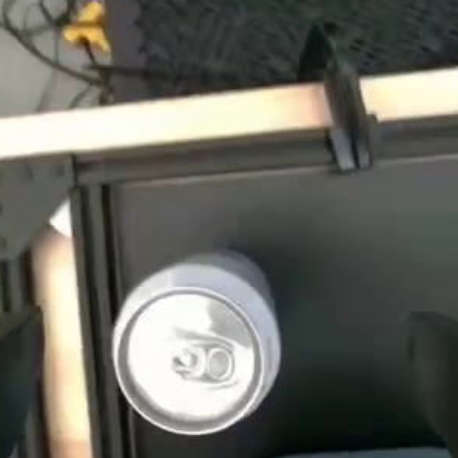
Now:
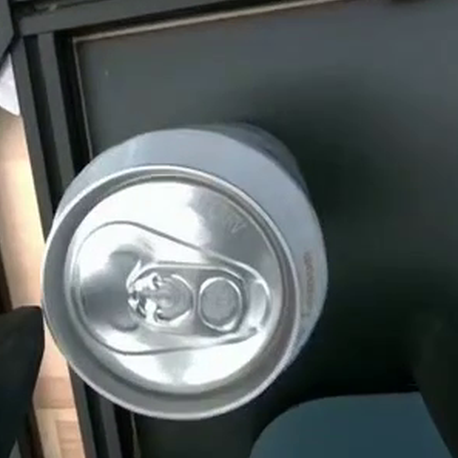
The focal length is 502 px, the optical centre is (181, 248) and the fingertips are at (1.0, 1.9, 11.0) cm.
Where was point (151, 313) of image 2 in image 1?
[179, 369]
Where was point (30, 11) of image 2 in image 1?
[86, 169]
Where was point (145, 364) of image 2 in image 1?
[171, 400]
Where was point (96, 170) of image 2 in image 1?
[149, 287]
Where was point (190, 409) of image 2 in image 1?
[194, 428]
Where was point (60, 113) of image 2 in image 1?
[102, 237]
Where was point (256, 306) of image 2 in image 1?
[240, 367]
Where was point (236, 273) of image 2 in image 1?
[229, 347]
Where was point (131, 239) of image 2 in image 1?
[169, 327]
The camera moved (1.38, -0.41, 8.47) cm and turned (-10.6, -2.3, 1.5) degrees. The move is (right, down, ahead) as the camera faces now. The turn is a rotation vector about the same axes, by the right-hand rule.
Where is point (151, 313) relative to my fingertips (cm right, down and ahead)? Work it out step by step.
Match in image 1: (179, 369)
Lens distortion: small
Corrected for the turn = (179, 369) rotated by (10.6, 2.3, -1.5) degrees = (201, 274)
Shift in x = 201 - 151 = 50 px
Pixels from centre = 201 - 181 = 20 px
Depth = (focal length × move right - pixels from centre × move ahead) / shift = (502 × 1.38 - 20 × 8.47) / 50 = (692.76 - 169.4) / 50 = 523.36 / 50 = 10.5 cm
Right of the camera = (x - centre x) × depth / focal length = (151 - 181) × 10.5 / 502 = -0.6 cm
Down from the camera = (y - centre y) × depth / focal length = (313 - 248) × 10.5 / 502 = 1.4 cm
From the fingertips = (right, down, depth) - fingertips = (-0.6, 1.4, 10.5) - (1.0, 1.9, 11.0) = (-1.6, -0.5, -0.5) cm
Would closing now pinch that exact spot? yes
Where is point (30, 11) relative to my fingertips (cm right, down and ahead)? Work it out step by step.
Match in image 1: (86, 169)
Lens distortion: small
Corrected for the turn = (86, 169) rotated by (10.6, 2.3, -1.5) degrees = (99, 73)
Shift in x = 99 - 30 = 69 px
Pixels from centre = 99 - 181 = -82 px
Depth = (focal length × move right - pixels from centre × move ahead) / shift = (502 × 1.38 - (-82) × 8.47) / 69 = (692.76 - (-694.54)) / 69 = 1387.3 / 69 = 20.1 cm
Right of the camera = (x - centre x) × depth / focal length = (30 - 181) × 20.1 / 502 = -6.0 cm
Down from the camera = (y - centre y) × depth / focal length = (11 - 248) × 20.1 / 502 = -9.5 cm
From the fingertips = (right, down, depth) - fingertips = (-6.0, -9.5, 20.1) - (1.0, 1.9, 11.0) = (-7.0, -11.4, 9.1) cm
Would closing now pinch that exact spot? no
